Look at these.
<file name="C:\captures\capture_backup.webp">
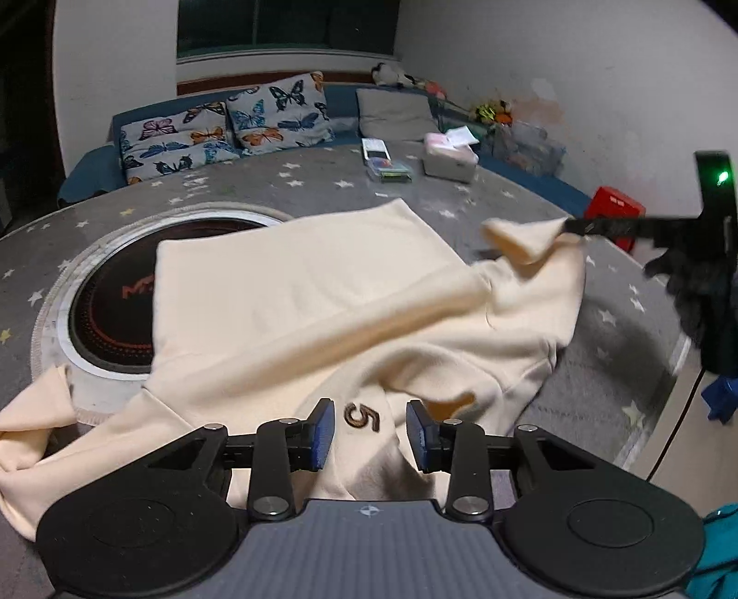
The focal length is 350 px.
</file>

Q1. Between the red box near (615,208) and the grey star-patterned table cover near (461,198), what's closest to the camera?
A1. the grey star-patterned table cover

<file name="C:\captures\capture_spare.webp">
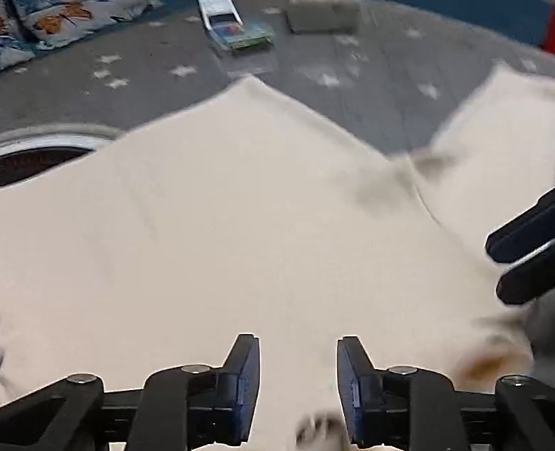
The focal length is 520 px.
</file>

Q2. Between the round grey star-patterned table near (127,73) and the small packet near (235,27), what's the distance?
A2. 143 millimetres

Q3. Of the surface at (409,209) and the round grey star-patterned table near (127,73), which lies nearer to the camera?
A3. the surface at (409,209)

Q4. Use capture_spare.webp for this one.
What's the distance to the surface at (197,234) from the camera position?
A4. 307 millimetres

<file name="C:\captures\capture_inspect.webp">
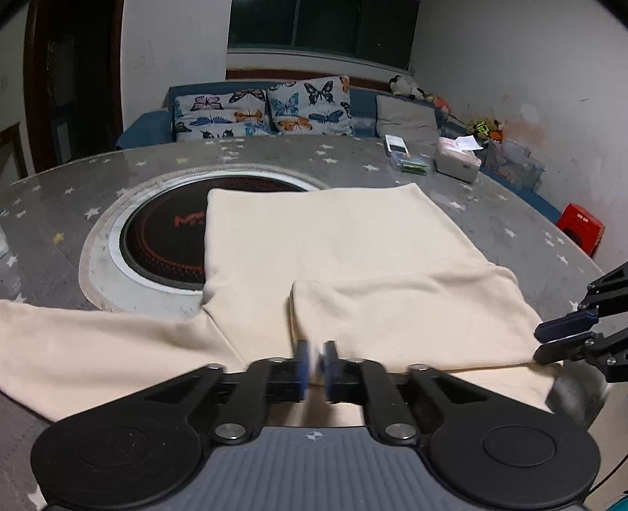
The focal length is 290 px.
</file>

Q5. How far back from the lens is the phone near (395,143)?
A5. 596 millimetres

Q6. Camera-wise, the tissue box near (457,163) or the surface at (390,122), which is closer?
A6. the tissue box near (457,163)

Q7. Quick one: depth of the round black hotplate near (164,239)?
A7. 262 millimetres

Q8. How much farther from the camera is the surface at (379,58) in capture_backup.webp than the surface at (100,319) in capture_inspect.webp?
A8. 2277 millimetres

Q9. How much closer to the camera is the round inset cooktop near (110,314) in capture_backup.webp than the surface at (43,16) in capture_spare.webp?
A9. 1486 millimetres

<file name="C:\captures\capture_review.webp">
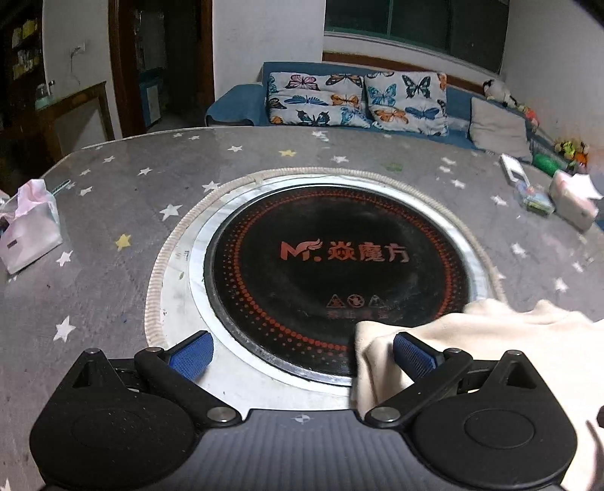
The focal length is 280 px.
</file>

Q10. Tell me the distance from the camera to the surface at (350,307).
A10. 197 millimetres

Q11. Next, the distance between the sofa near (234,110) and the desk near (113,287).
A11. 1201 millimetres

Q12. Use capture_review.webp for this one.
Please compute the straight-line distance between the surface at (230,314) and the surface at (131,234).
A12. 145 millimetres

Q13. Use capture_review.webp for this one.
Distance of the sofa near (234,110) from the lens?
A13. 1127 millimetres

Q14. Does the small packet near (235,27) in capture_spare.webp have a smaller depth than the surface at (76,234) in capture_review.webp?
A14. no

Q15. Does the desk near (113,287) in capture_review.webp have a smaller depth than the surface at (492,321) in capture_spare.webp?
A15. yes

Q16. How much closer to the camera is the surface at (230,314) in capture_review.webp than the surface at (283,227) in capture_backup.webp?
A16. 156 millimetres

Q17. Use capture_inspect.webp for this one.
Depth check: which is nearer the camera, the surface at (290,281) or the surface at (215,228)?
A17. the surface at (290,281)

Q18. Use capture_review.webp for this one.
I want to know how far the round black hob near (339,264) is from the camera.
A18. 227 millimetres

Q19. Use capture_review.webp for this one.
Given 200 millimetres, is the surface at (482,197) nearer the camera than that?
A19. no

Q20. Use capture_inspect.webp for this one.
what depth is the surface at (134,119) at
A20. 1571 millimetres

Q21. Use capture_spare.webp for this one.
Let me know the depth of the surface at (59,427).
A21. 76 millimetres

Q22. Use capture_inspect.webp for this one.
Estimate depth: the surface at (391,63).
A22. 2556 millimetres

